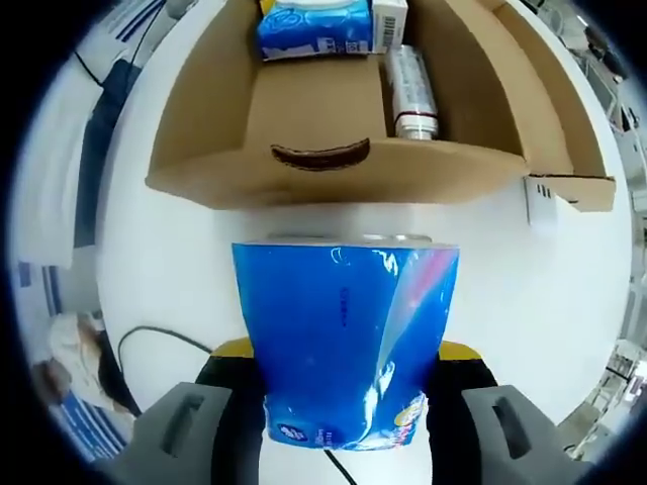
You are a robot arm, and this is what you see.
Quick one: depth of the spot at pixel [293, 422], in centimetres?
Along the camera's viewing axis, the spot at pixel [293, 422] is 7.2 cm out.
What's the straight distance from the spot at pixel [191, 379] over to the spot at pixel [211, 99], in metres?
The vector from the spot at pixel [191, 379] to the spot at pixel [211, 99] has a length of 0.261 m.
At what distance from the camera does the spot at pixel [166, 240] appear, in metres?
Looking through the camera, the spot at pixel [166, 240] is about 0.156 m away.
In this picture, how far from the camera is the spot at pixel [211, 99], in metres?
Along the camera's viewing axis, the spot at pixel [211, 99] is 0.090 m out.
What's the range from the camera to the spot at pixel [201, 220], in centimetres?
Relative to the camera, the spot at pixel [201, 220] sits at a depth of 15.3 cm.
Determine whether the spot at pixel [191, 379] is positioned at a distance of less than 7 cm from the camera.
Nope
